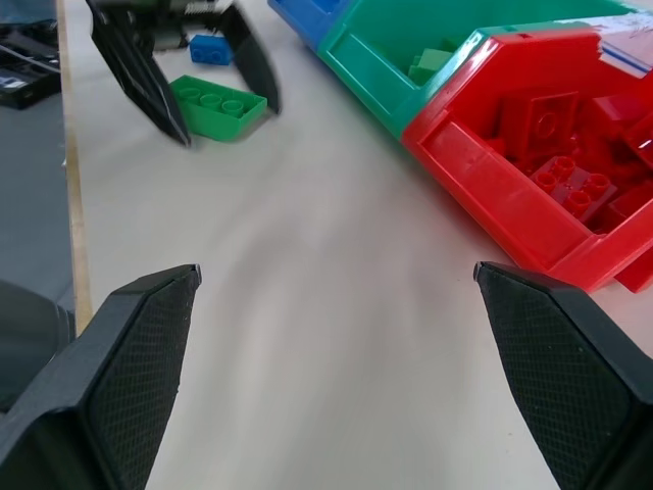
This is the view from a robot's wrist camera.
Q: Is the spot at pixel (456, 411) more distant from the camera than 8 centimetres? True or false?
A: true
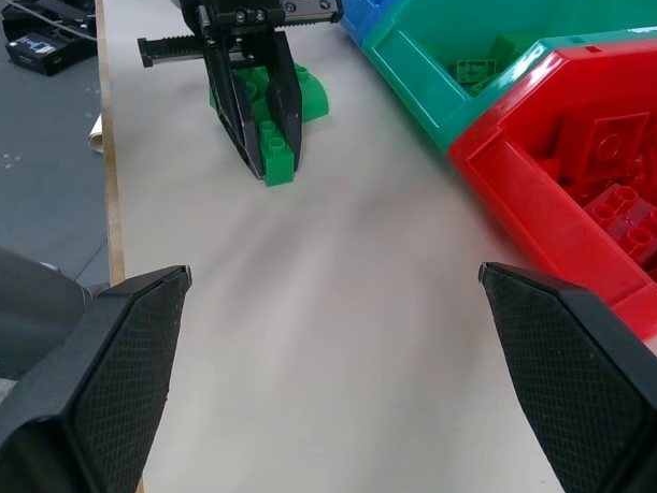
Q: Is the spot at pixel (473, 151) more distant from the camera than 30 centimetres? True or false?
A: false
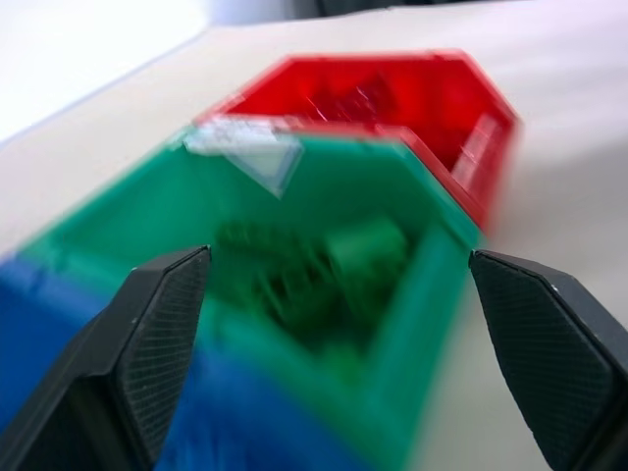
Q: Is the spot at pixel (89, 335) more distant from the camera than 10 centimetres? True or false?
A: false
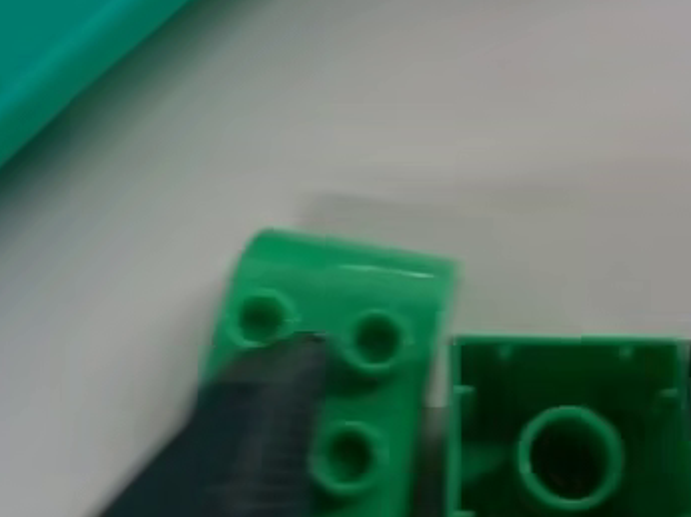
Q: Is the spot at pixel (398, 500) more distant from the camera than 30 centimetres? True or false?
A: false
